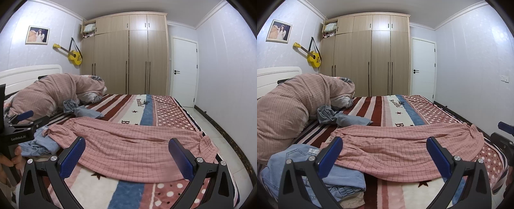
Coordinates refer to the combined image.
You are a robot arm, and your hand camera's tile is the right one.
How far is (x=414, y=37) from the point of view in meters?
2.232

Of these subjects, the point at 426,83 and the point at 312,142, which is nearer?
the point at 312,142

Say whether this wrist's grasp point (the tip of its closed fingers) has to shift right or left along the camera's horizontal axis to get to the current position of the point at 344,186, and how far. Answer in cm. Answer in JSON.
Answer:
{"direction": "left", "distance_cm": 8.8}

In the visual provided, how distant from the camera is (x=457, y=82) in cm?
180.8

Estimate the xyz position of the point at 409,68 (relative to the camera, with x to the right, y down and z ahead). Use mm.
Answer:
(565, -889, 2047)

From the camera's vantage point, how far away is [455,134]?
0.415 m

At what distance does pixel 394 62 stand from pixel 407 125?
176.3cm

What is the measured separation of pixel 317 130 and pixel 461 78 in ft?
8.427

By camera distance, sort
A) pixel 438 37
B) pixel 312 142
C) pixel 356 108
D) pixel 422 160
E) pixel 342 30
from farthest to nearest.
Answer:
pixel 438 37 > pixel 342 30 > pixel 356 108 > pixel 312 142 > pixel 422 160

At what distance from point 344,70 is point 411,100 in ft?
5.272

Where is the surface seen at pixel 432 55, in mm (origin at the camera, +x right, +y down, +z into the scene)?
(1484, -1635, 2449)

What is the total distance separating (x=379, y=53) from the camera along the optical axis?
1.884m

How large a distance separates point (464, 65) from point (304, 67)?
10.887ft

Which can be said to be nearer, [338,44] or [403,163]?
[403,163]

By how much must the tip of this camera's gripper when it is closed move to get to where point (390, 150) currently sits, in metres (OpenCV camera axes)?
(0.024, 0.126, 0.222)

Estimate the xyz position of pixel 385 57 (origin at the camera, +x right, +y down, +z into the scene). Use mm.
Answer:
(15, -1080, 1927)

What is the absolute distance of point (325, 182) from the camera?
144 mm

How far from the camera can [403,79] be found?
211.4 centimetres

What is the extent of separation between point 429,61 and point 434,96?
111.7 centimetres

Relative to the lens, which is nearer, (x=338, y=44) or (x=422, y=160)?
(x=422, y=160)

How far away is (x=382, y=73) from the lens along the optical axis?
203.1 cm

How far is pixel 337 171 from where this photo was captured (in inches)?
7.53

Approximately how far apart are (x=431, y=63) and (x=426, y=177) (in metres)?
3.085

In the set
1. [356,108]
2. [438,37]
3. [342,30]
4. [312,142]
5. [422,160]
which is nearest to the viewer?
[422,160]

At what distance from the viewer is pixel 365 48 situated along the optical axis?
182.4 centimetres

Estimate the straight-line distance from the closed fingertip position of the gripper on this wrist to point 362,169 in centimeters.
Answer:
16.7

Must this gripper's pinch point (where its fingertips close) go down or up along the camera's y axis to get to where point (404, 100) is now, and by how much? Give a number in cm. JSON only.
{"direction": "up", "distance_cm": 12.5}
